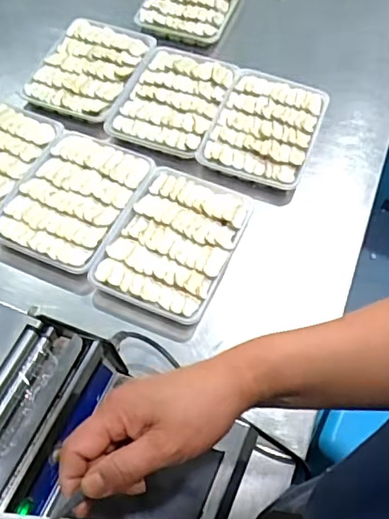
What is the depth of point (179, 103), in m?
0.897
